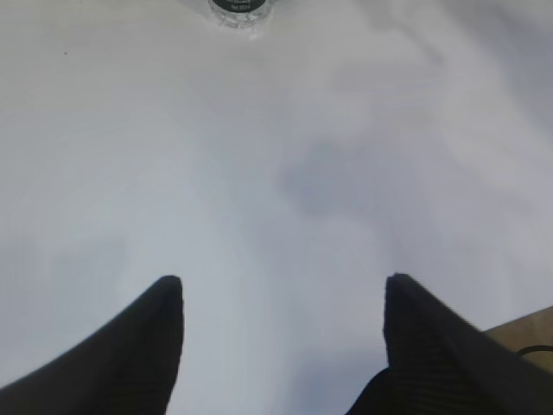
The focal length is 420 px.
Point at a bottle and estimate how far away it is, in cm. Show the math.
Pixel: (237, 13)
Edges: (215, 13), (267, 13)
Apparent size = 267 - 215 = 52 px
Physical size ≈ 5.0 cm
Distance = focal length × physical size / apparent size = 420 × 5.0 / 52 = 40.4 cm
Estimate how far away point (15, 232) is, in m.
0.345
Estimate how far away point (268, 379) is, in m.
0.331
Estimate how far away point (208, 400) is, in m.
0.323
